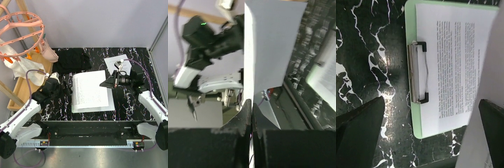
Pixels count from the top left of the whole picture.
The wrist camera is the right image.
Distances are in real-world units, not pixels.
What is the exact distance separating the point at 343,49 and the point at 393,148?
0.17 metres

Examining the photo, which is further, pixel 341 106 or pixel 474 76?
pixel 474 76

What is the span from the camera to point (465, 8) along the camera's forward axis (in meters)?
0.28

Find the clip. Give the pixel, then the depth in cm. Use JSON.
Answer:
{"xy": [417, 72], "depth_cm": 26.5}

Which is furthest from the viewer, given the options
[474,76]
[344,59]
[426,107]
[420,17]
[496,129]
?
[474,76]

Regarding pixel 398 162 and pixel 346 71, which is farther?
pixel 398 162

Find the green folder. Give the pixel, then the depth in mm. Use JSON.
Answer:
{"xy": [409, 30], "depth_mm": 254}

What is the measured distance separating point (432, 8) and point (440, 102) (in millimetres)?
150

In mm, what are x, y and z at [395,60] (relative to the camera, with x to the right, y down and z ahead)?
(-35, -35, 255)

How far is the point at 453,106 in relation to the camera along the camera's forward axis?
0.996 feet

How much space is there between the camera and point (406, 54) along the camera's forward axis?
0.26 meters

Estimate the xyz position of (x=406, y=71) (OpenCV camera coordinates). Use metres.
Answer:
(-0.021, -0.019, 0.264)

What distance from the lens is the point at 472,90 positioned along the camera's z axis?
314 mm

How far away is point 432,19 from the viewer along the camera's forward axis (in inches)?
10.34

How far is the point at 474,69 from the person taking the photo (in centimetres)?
30.8

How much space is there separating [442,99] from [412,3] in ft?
0.52

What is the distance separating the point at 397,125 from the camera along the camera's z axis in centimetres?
27.4

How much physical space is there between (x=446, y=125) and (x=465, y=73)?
0.324 feet

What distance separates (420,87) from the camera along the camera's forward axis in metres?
0.27
